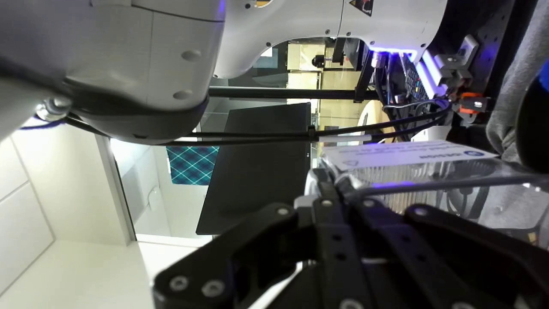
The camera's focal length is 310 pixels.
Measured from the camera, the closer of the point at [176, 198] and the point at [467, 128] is the point at [467, 128].
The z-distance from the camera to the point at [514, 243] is 10 centimeters.
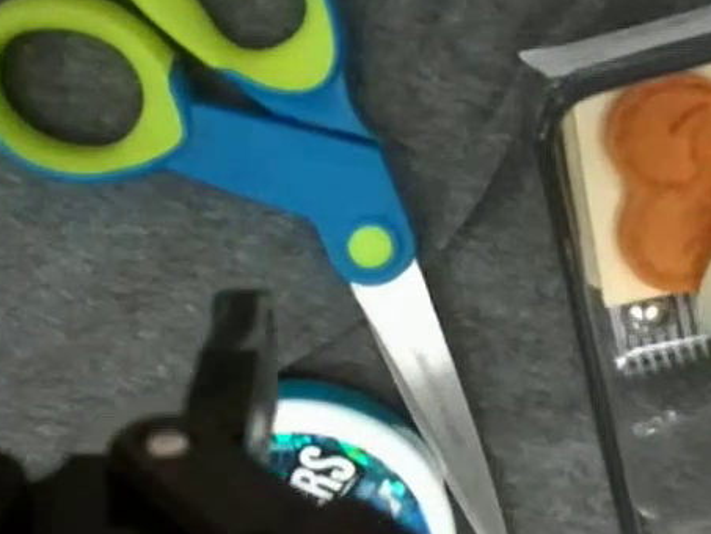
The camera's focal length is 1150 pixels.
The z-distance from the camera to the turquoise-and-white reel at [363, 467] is 27 centimeters.
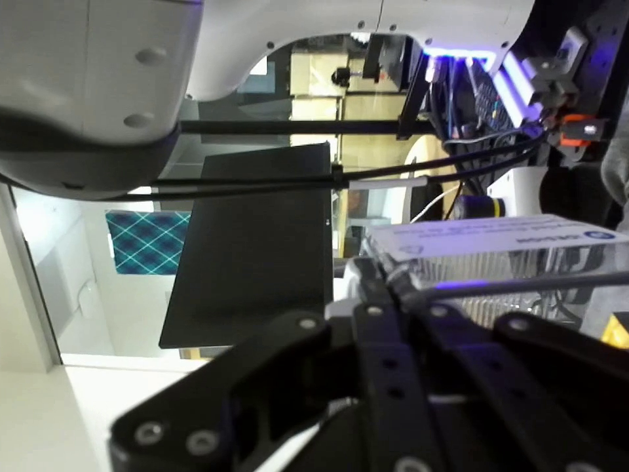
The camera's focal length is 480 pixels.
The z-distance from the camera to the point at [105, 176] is 34 centimeters.
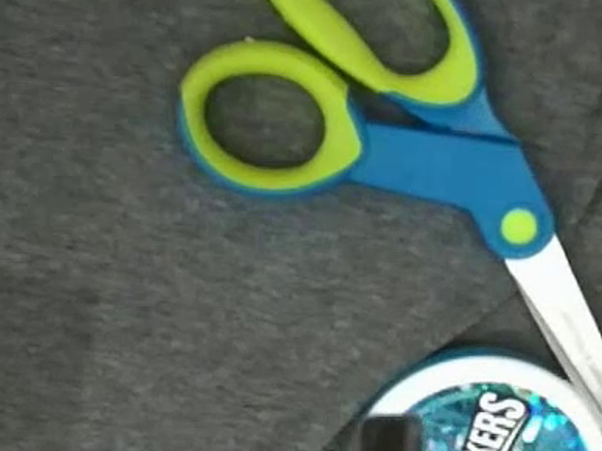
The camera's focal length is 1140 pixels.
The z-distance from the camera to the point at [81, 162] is 34 centimeters.
